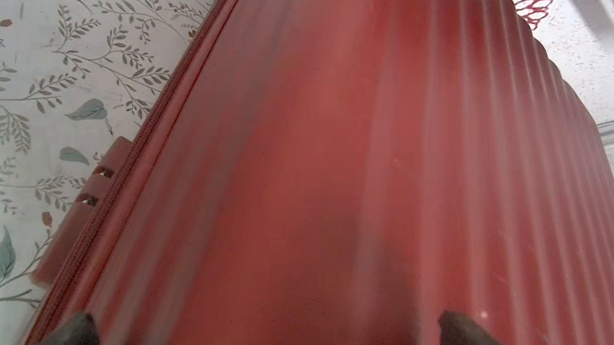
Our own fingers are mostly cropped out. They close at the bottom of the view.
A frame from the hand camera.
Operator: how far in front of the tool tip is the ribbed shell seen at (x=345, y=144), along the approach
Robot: Roughly 1.8 inches.
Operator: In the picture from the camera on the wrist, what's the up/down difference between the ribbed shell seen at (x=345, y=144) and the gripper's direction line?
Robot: Estimate: 1.1 inches up.
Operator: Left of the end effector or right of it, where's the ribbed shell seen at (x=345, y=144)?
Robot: Confirmed: right.
